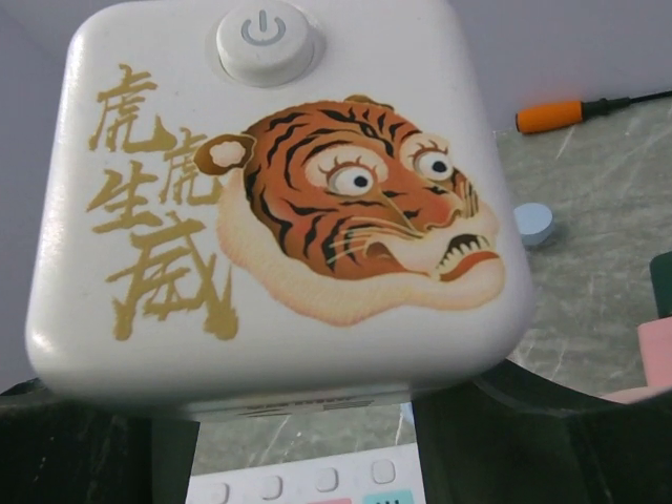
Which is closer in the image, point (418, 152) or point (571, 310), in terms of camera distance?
point (418, 152)

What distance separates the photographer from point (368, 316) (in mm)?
63

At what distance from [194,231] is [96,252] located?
0.56 inches

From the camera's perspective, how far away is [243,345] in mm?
61

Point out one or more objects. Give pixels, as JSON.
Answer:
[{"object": "socket", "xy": [315, 484]}]

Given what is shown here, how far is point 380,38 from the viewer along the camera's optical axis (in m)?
0.084

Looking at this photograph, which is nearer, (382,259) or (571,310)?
(382,259)

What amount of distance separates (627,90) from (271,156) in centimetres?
51.2

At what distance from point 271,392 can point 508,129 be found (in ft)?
1.767

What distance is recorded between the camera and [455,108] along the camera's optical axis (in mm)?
79

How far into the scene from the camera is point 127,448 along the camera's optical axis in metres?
0.083

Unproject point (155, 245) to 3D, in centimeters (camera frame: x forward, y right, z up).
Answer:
(6.5, -2.6, 0.1)

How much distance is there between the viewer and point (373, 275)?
0.065m

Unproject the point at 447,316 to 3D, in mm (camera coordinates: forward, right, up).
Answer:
(64, 16, -9)

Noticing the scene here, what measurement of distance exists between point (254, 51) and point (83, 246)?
0.042m

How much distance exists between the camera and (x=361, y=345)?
6.2cm

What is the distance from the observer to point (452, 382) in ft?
0.228

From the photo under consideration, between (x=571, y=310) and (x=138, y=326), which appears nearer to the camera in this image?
(x=138, y=326)
